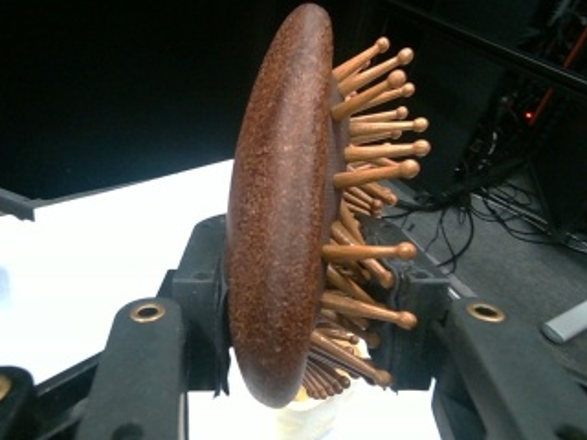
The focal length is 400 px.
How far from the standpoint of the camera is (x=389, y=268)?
81mm

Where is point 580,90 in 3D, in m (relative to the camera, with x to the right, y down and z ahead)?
(0.613, -0.278, 0.908)

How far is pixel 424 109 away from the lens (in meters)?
1.583

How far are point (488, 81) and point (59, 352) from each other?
1.489 metres

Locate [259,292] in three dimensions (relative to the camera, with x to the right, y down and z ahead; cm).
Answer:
(-0.6, 1.2, 6.5)

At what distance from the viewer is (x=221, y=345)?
0.241ft

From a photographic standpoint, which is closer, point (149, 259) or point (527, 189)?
point (149, 259)

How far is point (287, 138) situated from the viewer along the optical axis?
67mm

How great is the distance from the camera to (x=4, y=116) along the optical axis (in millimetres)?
796

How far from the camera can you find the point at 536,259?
65.25 inches

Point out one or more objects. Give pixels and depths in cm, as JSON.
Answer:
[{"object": "brush", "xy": [279, 220], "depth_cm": 6.5}]

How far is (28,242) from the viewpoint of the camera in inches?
18.13

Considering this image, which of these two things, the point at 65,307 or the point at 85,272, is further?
the point at 85,272

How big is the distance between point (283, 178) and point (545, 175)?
6.444ft

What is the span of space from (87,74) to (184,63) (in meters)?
0.233

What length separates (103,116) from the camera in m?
0.923

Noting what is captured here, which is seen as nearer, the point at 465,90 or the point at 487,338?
the point at 487,338

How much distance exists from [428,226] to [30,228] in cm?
150.5
